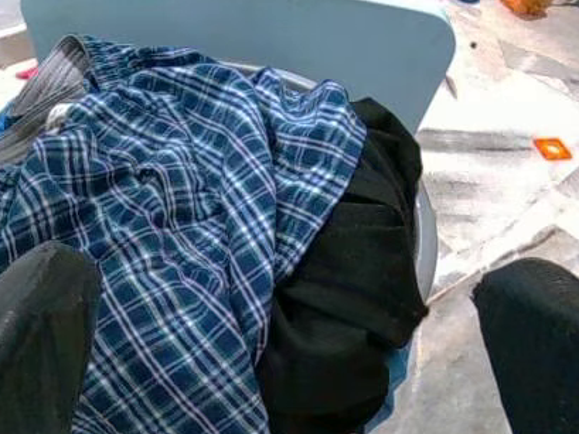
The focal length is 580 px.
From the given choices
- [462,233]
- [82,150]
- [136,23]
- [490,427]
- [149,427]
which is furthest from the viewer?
[462,233]

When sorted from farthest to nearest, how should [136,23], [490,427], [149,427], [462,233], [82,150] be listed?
[462,233] → [490,427] → [136,23] → [82,150] → [149,427]

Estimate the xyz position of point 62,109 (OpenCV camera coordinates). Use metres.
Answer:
(-0.154, -0.073, 0.384)

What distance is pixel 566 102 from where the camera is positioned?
1.500 m

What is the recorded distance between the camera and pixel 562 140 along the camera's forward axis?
139.5 cm

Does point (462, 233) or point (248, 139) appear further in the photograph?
point (462, 233)

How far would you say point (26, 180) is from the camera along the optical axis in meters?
0.298

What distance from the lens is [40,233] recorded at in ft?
0.950

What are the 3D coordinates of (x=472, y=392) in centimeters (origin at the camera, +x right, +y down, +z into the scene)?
(29.2, 28.4, 93.4)

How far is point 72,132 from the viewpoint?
31.7 cm

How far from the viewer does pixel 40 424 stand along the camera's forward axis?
70 mm

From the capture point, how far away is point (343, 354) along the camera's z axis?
268mm

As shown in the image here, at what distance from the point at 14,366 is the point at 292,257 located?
0.739 feet

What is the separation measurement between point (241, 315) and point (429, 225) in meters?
0.172

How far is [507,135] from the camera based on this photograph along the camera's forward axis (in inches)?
54.45

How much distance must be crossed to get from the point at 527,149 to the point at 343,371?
4.017ft

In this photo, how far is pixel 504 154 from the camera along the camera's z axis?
1.335 m

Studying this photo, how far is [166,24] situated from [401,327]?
33.6 centimetres

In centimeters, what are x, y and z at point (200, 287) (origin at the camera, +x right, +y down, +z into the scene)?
(-4.4, 3.5, 27.9)

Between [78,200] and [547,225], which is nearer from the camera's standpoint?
[78,200]

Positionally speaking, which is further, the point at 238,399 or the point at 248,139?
the point at 248,139

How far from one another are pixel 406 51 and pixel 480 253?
0.727m

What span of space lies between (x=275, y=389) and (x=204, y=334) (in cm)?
4.4
